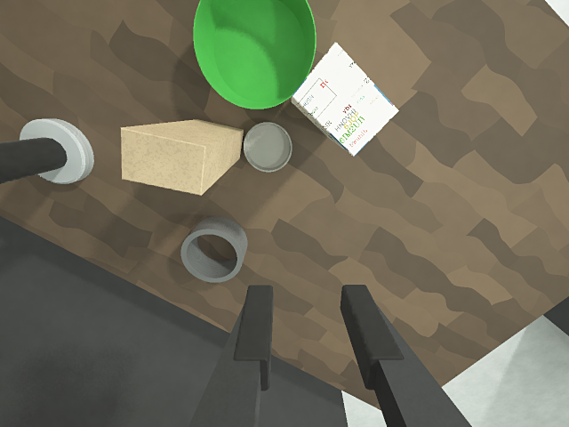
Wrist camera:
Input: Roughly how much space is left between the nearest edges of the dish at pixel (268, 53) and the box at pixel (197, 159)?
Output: 3 centimeters.
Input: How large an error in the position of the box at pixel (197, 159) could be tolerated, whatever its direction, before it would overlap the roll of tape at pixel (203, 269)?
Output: 10 centimeters.
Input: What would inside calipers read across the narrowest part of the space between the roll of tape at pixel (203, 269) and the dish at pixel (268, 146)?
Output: 10 centimeters.
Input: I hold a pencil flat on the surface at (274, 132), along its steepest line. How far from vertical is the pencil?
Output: 90°.
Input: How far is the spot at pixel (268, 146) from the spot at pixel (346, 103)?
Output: 18 centimeters.
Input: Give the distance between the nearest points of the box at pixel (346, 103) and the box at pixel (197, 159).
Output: 7 centimeters.
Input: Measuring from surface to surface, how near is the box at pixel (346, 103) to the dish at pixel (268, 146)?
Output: 3 centimeters.
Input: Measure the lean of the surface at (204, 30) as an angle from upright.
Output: 10°.
